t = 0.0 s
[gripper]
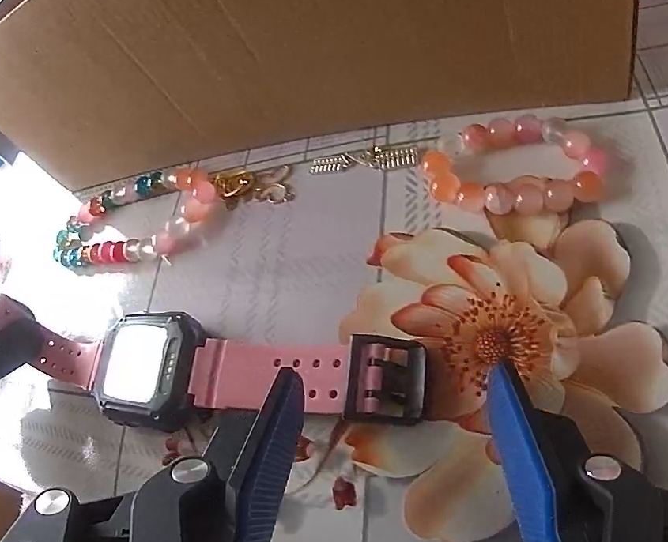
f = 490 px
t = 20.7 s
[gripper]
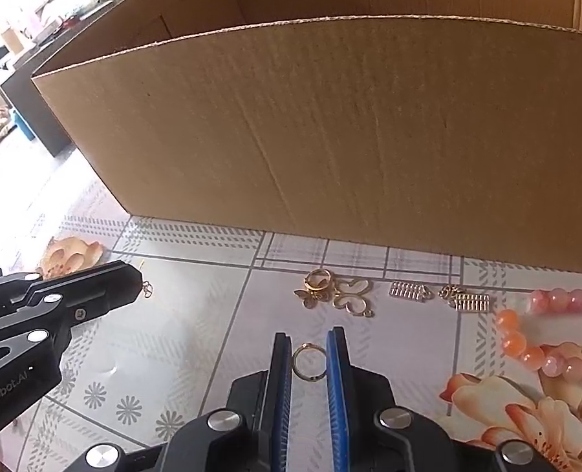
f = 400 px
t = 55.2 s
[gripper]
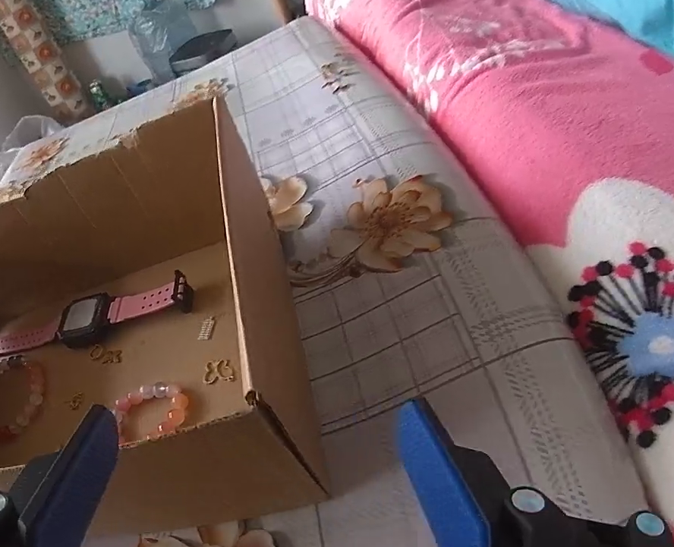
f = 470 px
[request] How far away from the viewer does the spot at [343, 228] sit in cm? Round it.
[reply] 33 cm.
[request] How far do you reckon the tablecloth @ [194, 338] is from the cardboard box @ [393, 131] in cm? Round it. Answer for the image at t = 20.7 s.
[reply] 13 cm.
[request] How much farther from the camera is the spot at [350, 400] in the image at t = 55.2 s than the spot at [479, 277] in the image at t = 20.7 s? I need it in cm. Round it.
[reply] 8 cm.
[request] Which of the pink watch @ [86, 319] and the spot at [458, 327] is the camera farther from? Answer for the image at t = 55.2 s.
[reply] The pink watch @ [86, 319].
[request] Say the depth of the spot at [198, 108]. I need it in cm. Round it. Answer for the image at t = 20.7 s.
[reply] 14 cm.
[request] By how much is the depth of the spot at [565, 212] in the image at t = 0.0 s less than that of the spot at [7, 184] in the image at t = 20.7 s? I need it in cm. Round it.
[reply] 128 cm.
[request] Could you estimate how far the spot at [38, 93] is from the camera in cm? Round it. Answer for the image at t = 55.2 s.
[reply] 183 cm.
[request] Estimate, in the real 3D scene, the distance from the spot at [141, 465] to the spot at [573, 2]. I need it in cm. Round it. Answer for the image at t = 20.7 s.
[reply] 36 cm.
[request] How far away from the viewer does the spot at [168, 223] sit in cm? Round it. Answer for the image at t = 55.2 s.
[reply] 33 cm.
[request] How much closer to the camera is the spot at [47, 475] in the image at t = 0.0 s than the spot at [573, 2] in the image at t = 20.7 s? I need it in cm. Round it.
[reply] 3 cm.
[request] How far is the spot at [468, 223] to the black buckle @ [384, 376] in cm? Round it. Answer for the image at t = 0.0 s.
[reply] 6 cm.
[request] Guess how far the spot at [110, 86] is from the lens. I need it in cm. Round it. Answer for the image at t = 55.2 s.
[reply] 194 cm.
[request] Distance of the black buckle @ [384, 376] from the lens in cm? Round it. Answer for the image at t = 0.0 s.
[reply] 13 cm.
